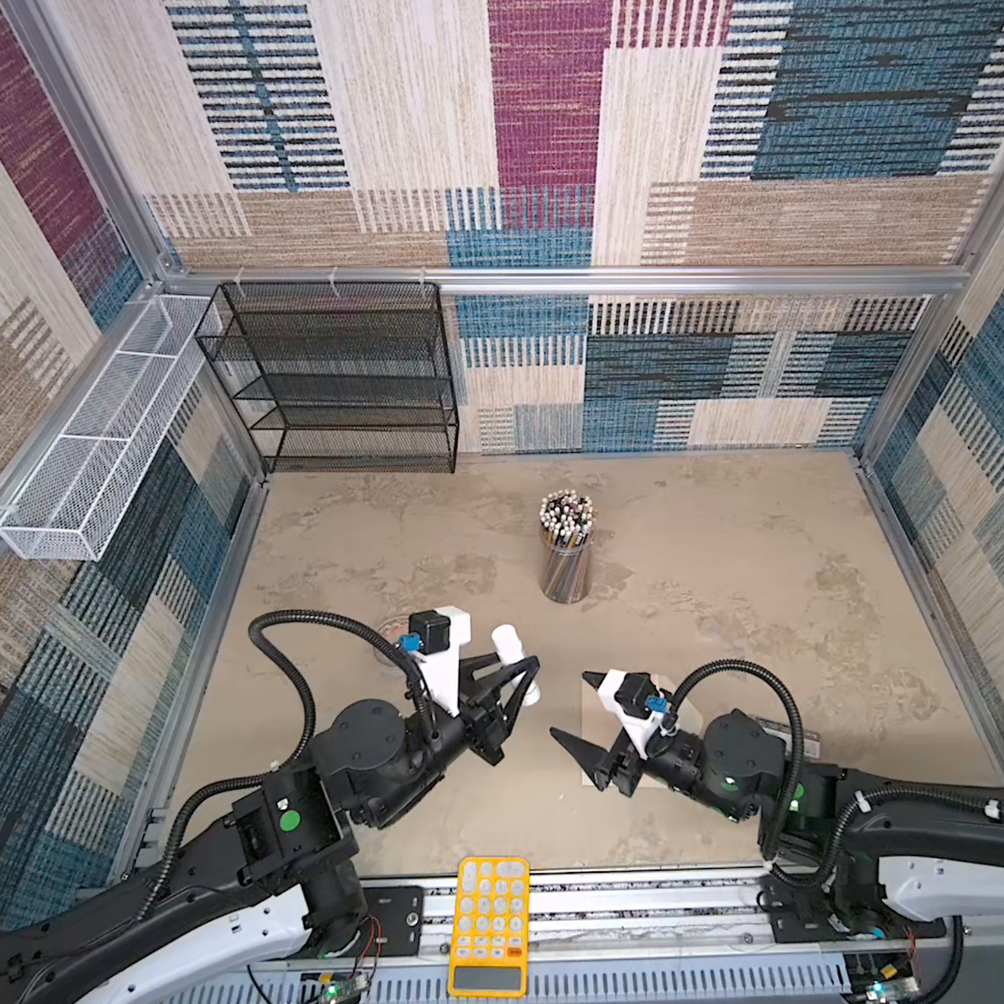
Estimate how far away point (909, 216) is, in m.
0.914
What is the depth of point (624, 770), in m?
0.619
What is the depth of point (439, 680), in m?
0.562
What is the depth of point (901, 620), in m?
1.004
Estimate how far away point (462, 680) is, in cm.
60.0
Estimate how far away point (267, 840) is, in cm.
49.8
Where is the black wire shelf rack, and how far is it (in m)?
(318, 377), 1.111 m
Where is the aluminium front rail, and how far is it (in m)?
(596, 926), 0.751 m
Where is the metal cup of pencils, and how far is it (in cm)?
(565, 517), 89.0 cm
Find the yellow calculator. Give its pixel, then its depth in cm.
(492, 895), 75.6 cm
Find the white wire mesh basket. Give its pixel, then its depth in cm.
(67, 507), 71.3 cm
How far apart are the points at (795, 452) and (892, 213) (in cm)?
46.4
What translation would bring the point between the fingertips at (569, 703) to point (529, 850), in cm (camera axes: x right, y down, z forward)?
-4.5, 21.1, 9.4
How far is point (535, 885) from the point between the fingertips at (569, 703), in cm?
26.0
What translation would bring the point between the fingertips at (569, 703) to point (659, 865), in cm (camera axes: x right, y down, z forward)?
11.9, 23.3, 9.8
